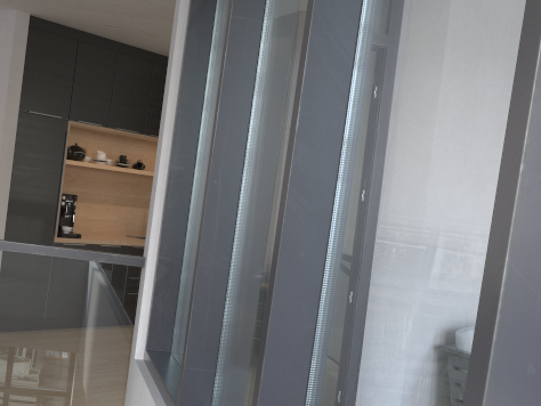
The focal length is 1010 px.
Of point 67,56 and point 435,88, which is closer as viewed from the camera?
point 435,88

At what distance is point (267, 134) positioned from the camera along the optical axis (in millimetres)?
3420

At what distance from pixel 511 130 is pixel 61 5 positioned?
6.87 meters

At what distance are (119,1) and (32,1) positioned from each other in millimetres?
918

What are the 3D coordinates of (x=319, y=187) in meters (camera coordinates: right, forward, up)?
(0.12, 2.52, 0.04)

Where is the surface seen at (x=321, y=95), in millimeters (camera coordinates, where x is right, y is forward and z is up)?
(124, 2514, 263)

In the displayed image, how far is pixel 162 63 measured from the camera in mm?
10071

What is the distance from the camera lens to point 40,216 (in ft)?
28.9

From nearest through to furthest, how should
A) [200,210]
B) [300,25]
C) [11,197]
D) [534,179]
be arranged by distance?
1. [534,179]
2. [300,25]
3. [200,210]
4. [11,197]

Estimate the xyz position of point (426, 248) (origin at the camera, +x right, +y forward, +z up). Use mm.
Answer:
(293, 1908, -85)

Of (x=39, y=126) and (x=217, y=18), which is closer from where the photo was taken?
(x=217, y=18)

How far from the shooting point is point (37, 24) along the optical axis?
8.62 m

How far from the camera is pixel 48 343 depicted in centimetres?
497

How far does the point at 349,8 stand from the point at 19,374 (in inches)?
123

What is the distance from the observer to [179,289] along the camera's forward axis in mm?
4927

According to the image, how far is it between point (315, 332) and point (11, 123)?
6.39 meters

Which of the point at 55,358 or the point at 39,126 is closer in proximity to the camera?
the point at 55,358

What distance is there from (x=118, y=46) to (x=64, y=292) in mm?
4912

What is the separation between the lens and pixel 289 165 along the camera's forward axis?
2.52 meters

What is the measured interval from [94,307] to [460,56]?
346 cm

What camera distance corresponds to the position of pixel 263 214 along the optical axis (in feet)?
10.9

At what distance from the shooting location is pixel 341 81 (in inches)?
99.4

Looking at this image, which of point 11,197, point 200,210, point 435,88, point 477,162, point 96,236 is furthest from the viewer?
point 96,236
